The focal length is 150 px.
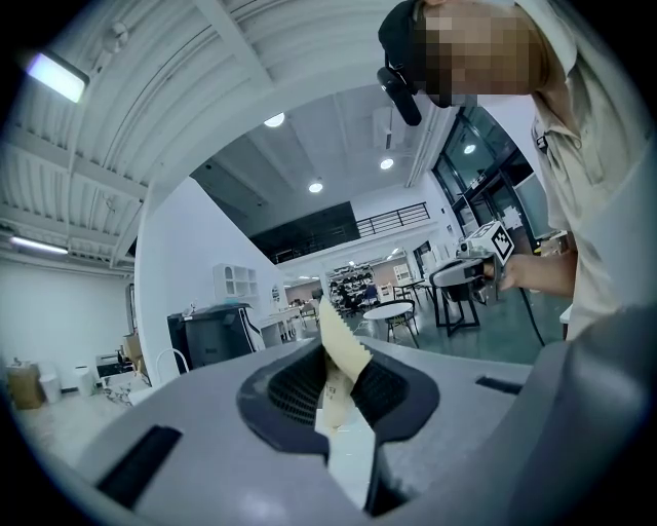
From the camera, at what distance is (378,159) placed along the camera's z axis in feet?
18.92

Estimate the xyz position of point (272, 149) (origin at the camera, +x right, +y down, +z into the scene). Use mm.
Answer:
(-2100, -4103, 4758)

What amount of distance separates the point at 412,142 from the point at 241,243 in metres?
6.80

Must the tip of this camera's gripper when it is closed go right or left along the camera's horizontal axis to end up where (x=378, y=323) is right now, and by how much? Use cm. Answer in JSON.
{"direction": "right", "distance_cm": 112.7}

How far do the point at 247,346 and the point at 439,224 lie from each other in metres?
7.36

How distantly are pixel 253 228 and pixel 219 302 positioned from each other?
5992mm

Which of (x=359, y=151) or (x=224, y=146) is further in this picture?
(x=359, y=151)

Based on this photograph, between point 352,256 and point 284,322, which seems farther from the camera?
point 352,256

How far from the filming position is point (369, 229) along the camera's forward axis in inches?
263.34

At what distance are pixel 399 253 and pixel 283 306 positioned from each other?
20.606ft

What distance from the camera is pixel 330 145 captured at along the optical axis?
5.10 m

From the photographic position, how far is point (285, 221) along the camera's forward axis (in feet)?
23.69

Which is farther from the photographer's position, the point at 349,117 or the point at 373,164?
the point at 373,164

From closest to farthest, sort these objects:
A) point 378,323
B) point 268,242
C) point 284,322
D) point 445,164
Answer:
1. point 378,323
2. point 284,322
3. point 445,164
4. point 268,242

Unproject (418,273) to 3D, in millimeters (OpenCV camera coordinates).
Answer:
(4849, 671, 7852)

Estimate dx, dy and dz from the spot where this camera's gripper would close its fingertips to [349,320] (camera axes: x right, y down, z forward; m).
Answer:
(0.601, 1.779, 4.554)

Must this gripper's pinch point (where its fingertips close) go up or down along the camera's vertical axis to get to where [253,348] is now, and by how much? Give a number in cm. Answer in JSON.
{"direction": "down", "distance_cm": 82.7}

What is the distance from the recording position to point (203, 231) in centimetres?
251.7

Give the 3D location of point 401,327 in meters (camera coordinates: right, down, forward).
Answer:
(1.387, 1.270, 2.714)

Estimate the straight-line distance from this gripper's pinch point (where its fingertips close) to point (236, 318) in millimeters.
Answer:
1562

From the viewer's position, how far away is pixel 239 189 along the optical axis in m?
6.03

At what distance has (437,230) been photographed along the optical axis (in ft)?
19.50

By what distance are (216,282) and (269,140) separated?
4932 millimetres

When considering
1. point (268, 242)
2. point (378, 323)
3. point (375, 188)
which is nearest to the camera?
point (378, 323)

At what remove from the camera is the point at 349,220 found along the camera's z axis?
7410 mm

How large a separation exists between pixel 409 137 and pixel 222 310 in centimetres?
710.7

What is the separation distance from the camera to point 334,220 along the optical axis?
298.87 inches
